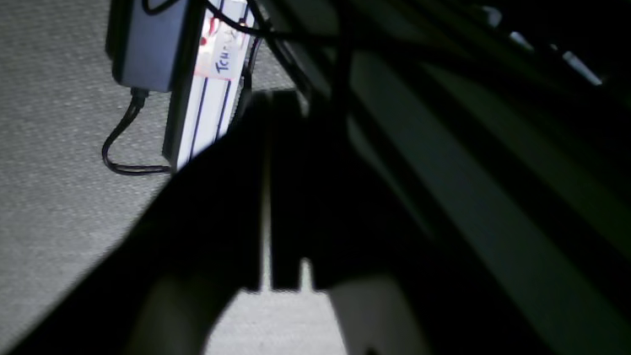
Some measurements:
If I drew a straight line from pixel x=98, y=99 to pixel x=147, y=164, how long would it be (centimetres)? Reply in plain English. The 3D distance between pixel x=98, y=99 and pixel x=147, y=164 comes to 13.0 centimetres.
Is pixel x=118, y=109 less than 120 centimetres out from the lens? Yep
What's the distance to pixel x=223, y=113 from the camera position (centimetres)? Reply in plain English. The depth of pixel x=223, y=113 is 59.2 centimetres.
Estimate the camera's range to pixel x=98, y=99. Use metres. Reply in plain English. Along the camera's viewing axis, pixel x=98, y=99 is 0.633 metres out.
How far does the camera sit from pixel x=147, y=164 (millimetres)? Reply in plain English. Pixel x=147, y=164 appears at a camera distance of 715 millimetres.
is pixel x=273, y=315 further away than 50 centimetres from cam Yep
